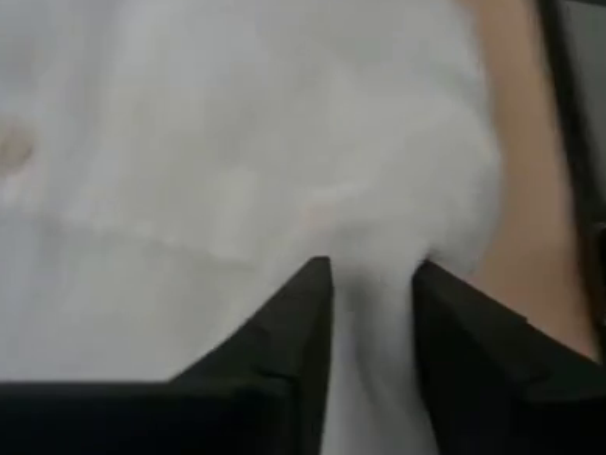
The side offset from the fingertips to the cloth @ [159, 98] works out to 3 in left.
Relative to where the jaws point in the wrist view, the cloth @ [159, 98] is 1 in up.
